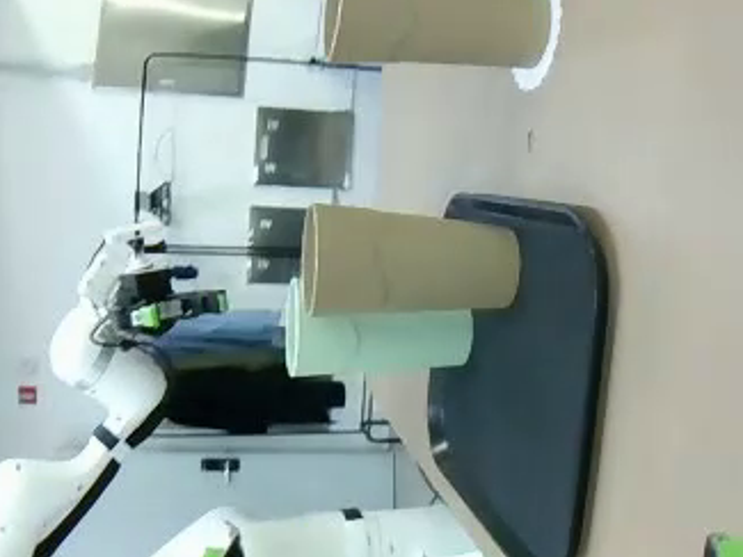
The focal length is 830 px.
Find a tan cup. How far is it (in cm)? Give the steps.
Location: (371, 261)
Edges: (411, 215), (411, 311)
Span in pixels = 311 − 215 = 96 px
Real span ≈ 7.1 cm
Distance = focal length × real span ÷ span in pixels = 830 × 7.1 ÷ 96 = 61.4 cm
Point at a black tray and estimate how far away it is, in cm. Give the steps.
Location: (513, 416)
Edges: (500, 547), (534, 202)
Span in pixels = √((534 − 500)² + (547 − 202)²) = 347 px
Real span ≈ 26.0 cm
Distance = focal length × real span ÷ span in pixels = 830 × 26.0 ÷ 347 = 62.2 cm
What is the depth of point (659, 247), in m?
0.440
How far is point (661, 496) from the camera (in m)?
0.428
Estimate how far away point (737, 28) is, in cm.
36.6
